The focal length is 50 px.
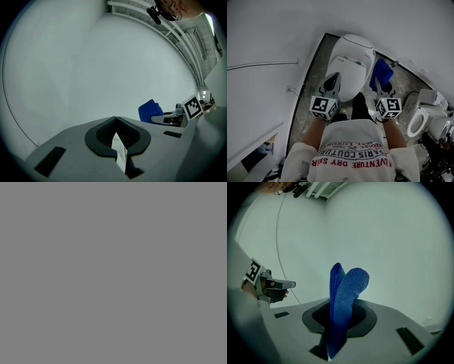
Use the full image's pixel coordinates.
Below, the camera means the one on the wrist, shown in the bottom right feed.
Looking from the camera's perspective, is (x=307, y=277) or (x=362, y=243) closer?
(x=362, y=243)

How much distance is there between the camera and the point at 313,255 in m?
0.74

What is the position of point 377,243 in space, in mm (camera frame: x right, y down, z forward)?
(345, -273, 412)

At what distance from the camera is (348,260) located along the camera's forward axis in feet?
2.23

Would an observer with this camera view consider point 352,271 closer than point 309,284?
Yes

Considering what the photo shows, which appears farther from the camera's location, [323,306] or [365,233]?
[365,233]

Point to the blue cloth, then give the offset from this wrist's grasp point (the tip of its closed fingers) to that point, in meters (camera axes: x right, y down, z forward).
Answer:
(347, 288), offset (0.018, -0.027, -0.024)

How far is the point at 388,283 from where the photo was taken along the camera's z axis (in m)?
0.41

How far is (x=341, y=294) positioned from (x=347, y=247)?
2.221 feet

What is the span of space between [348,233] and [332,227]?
0.39m

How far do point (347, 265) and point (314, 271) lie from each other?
50.1cm

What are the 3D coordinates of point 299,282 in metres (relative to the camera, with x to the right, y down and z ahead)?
(-0.559, 0.140, 0.617)

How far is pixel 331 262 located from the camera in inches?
36.12

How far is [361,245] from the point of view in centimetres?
52.5

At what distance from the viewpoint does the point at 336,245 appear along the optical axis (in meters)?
0.77

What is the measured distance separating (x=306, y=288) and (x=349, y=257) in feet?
2.42

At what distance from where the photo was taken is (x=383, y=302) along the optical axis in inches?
18.15

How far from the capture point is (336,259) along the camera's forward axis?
819 millimetres
